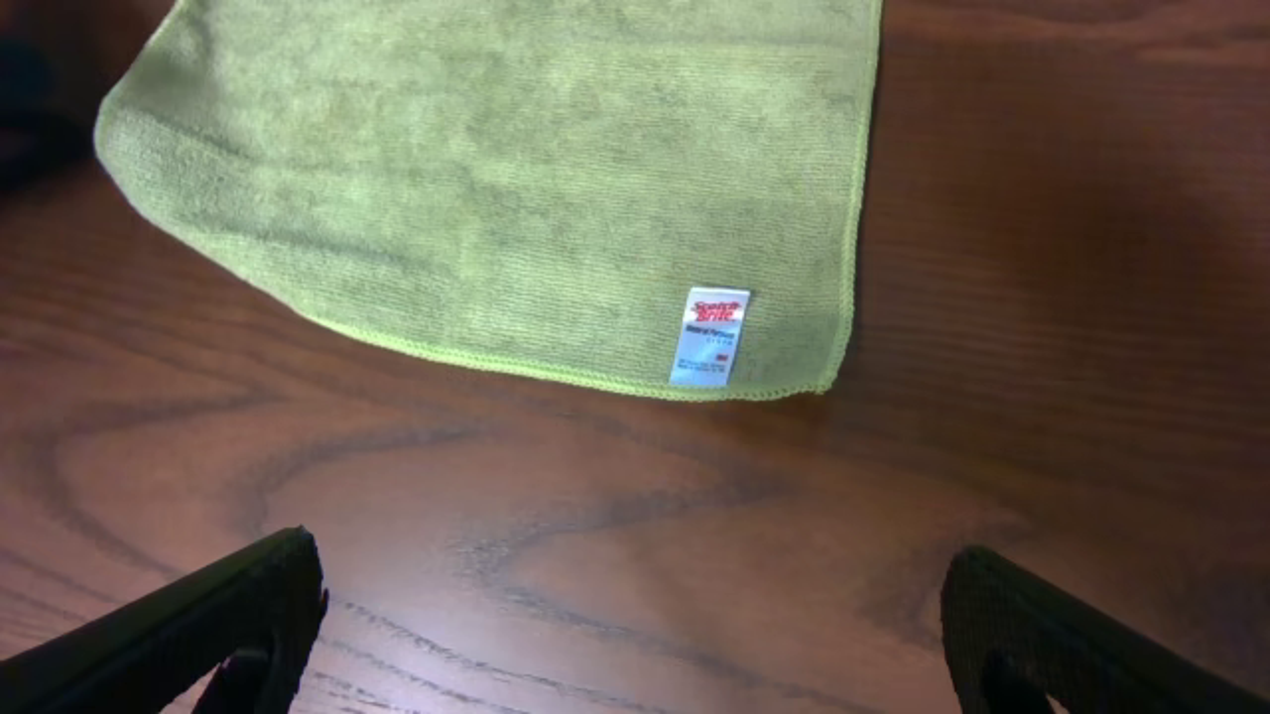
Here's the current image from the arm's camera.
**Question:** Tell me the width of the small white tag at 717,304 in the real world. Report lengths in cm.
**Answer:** 1.9 cm

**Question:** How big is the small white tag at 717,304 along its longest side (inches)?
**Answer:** 1.4 in

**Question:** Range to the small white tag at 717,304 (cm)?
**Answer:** 22.9 cm

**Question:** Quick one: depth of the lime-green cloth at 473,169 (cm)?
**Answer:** 25.3 cm

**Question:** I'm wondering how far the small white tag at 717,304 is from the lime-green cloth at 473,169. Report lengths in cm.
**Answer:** 11.1 cm

